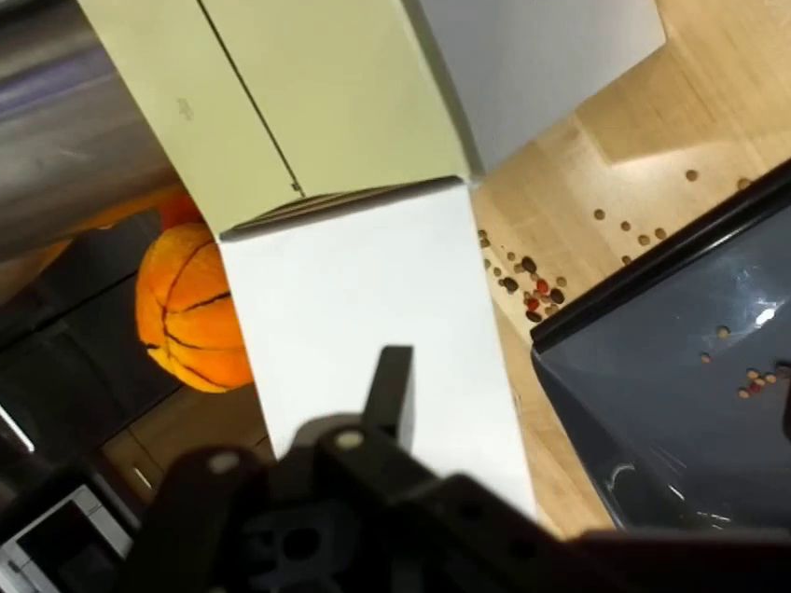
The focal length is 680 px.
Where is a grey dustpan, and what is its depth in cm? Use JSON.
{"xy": [674, 408], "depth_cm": 41.6}
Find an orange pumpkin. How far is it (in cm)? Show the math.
Position in the image: (193, 310)
Edge pixels: (162, 231), (204, 391)
Span in pixels = sqrt((204 - 162)**2 + (391 - 231)**2) = 165 px
Physical span ~ 13.6 cm
Depth = focal length * physical span / span in pixels = 680 * 13.6 / 165 = 56.0 cm
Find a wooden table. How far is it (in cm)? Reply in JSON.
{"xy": [777, 64], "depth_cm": 28.6}
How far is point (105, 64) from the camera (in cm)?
38.9
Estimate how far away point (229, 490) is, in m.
0.098
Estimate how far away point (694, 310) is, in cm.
36.7
